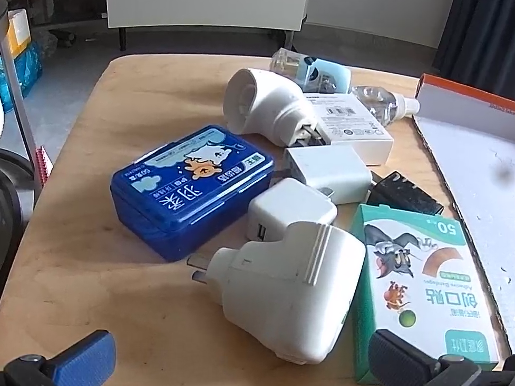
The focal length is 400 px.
How far from the camera would you say the blue pack @ (196,185) is? In cm, please. Return JSON.
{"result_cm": 20.8}
How long is the blue pack @ (196,185) from one end to the other? In cm, please. Return JSON.
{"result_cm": 8.7}
